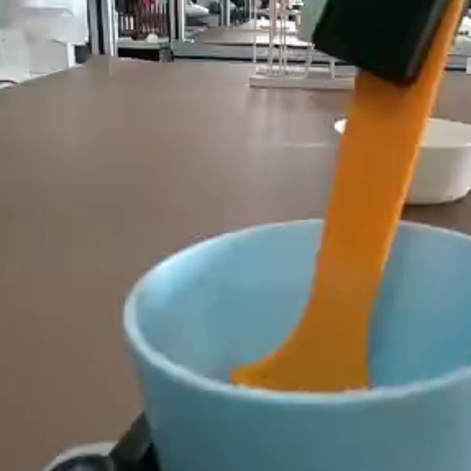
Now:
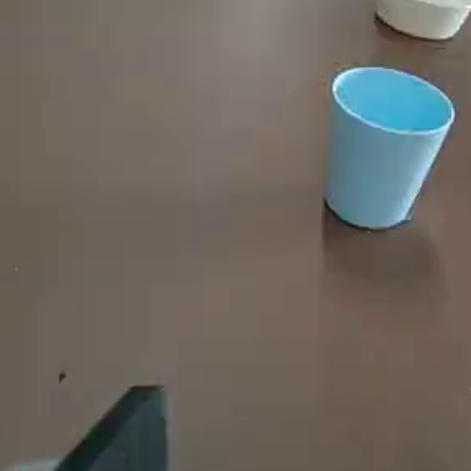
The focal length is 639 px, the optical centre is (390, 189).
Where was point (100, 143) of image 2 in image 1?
out of view
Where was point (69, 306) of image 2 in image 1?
out of view
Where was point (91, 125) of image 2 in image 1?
out of view
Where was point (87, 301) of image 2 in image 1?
out of view
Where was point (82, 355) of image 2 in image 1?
out of view
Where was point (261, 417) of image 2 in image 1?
out of view
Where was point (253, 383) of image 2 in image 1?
out of view
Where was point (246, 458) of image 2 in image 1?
out of view
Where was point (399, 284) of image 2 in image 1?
out of view
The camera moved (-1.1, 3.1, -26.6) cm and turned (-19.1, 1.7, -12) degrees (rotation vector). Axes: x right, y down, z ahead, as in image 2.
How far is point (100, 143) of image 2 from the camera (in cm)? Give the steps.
Same point in image 1: out of view, so can't triangulate
Estimated depth ≈ 41.8 cm
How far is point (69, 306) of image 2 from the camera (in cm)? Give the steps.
Same point in image 1: out of view, so can't triangulate
Estimated depth ≈ 31.1 cm
